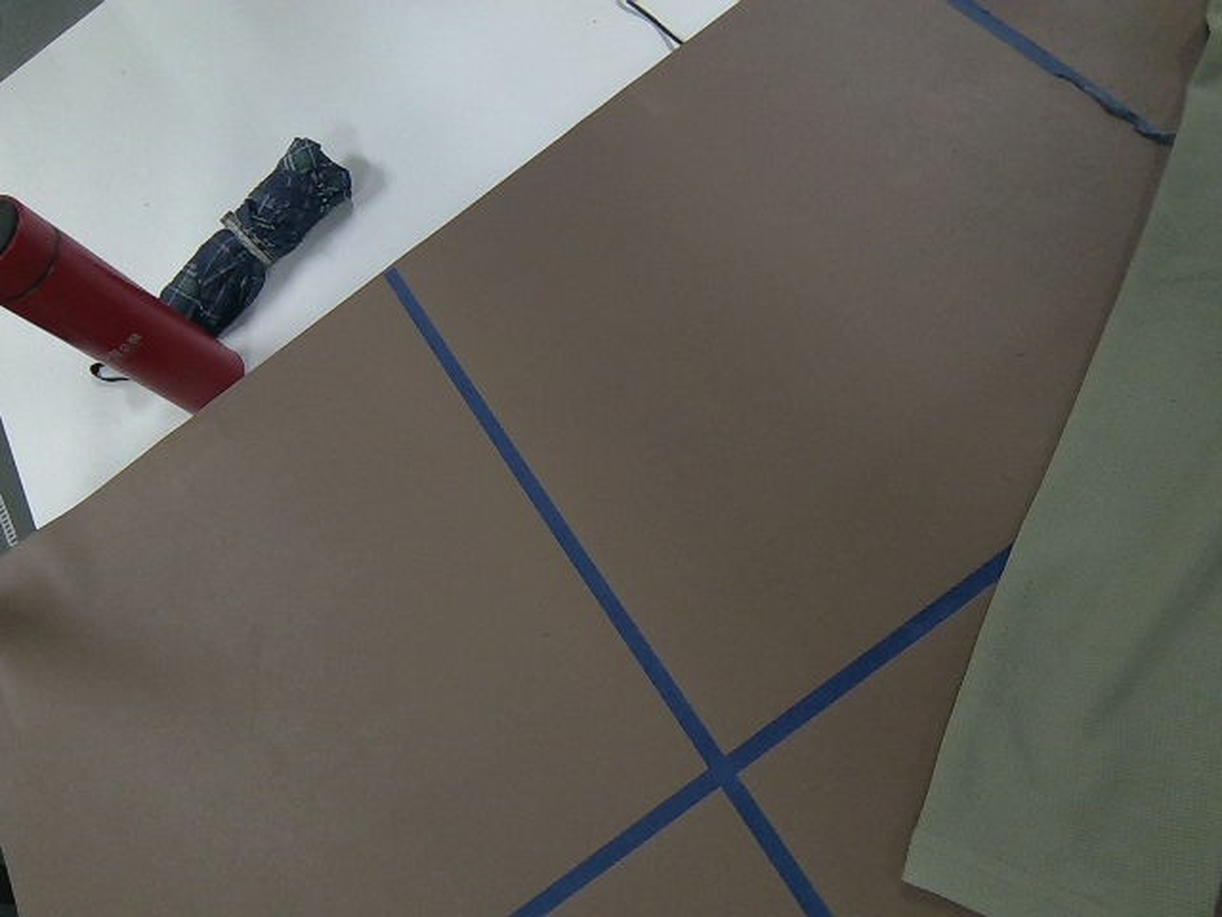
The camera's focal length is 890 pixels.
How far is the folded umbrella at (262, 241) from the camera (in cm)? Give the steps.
True span ~ 6.0 cm
Edge pixels: (230, 212), (281, 258)
Span in pixels = sqrt((281 - 230)**2 + (258 - 212)**2) = 69 px
Depth = focal length * true span / span in pixels = 890 * 6.0 / 69 = 77.4 cm
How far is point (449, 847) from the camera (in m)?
0.47
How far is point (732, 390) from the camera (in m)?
0.52
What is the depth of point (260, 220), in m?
0.79
